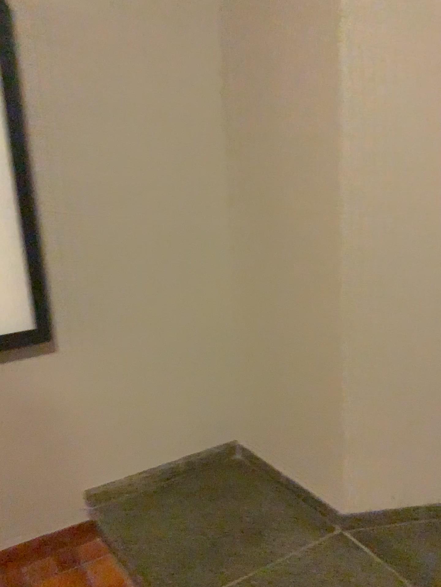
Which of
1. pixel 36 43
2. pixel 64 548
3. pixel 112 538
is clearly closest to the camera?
pixel 36 43

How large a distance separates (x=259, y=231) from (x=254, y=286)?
24 centimetres

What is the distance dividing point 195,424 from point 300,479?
1.69 feet

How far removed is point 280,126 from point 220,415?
1.25 meters

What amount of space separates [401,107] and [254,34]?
64 centimetres

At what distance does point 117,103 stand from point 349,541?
1.75 metres

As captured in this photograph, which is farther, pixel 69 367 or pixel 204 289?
pixel 204 289

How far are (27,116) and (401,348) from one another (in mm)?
1464

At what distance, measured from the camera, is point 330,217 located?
5.17ft

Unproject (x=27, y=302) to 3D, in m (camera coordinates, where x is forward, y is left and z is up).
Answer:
(1.73, 0.68, -0.06)

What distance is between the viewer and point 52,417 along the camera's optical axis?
6.06 feet

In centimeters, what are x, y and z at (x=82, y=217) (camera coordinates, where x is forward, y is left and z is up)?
(177, 50, 25)

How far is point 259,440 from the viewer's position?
2117 millimetres

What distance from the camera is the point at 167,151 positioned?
6.19 ft

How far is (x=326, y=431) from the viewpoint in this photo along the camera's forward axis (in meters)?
1.77

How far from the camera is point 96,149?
1.75m

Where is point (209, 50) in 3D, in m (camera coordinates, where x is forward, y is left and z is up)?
(1.89, 0.04, 0.92)

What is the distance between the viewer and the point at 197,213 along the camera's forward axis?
78.2 inches

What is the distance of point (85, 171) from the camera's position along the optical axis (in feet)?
5.73

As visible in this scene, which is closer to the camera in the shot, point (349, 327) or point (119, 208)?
point (349, 327)

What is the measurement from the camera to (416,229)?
1540 mm

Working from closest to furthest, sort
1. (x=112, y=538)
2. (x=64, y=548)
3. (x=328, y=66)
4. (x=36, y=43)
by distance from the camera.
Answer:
(x=328, y=66) → (x=36, y=43) → (x=112, y=538) → (x=64, y=548)

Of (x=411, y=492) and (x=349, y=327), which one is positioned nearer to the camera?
(x=349, y=327)
